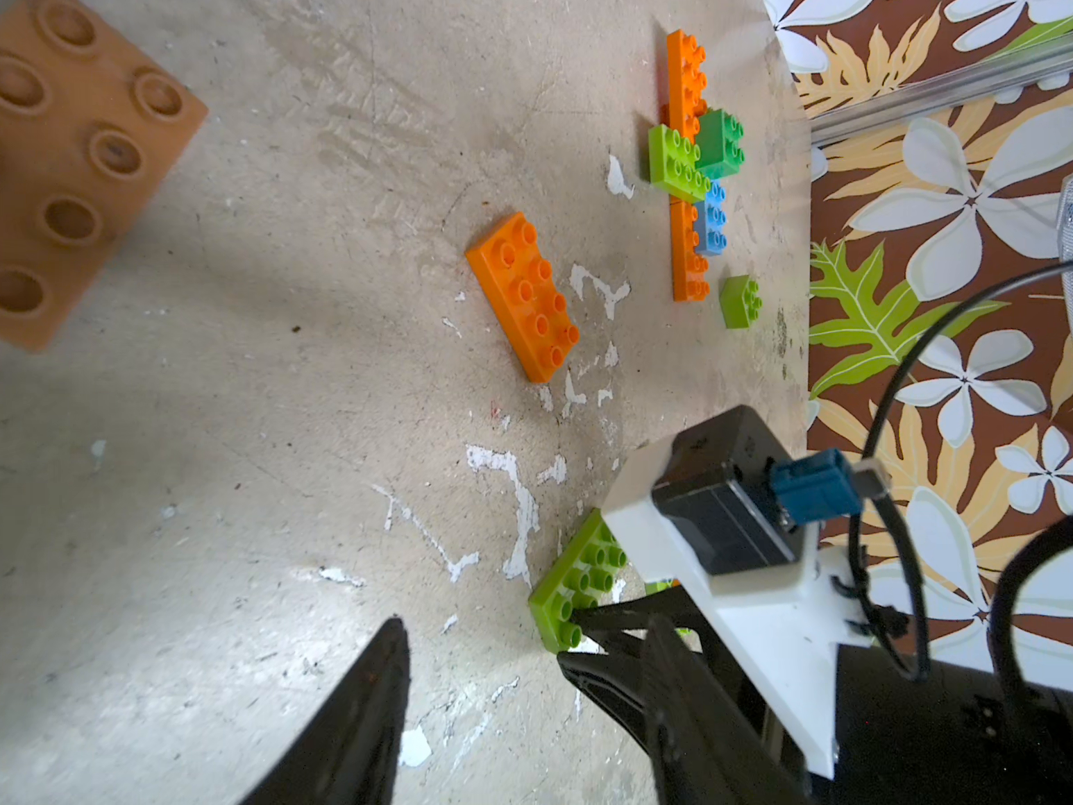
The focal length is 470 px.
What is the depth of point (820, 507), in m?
0.114
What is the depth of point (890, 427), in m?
0.658
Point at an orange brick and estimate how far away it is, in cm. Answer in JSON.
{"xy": [511, 268], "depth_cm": 19.0}
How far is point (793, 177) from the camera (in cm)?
62.0
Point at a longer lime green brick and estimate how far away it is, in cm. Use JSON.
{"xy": [672, 155], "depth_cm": 28.8}
